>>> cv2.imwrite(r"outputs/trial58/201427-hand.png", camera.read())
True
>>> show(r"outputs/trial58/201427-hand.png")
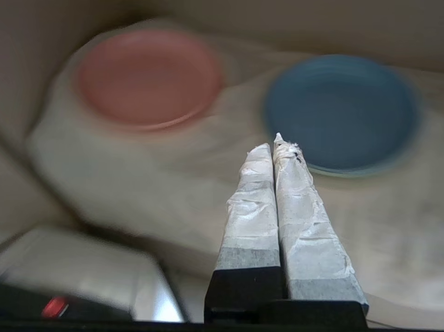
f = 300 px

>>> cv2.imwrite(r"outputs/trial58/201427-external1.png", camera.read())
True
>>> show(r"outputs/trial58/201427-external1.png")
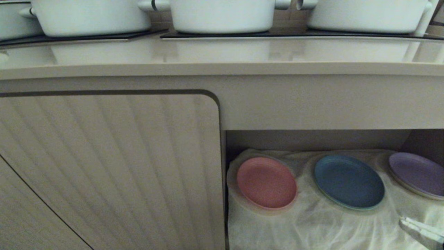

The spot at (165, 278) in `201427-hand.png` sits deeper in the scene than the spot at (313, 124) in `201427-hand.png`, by 182 mm.
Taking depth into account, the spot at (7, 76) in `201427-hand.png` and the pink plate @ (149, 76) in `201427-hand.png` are 162 mm apart.
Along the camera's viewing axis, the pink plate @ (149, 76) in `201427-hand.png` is 430 mm out.
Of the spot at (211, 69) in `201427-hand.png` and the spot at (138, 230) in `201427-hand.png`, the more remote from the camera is the spot at (138, 230) in `201427-hand.png`.
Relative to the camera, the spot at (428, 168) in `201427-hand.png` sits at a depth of 302 mm.
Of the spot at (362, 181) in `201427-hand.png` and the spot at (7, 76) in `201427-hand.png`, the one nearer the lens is the spot at (362, 181) in `201427-hand.png`.
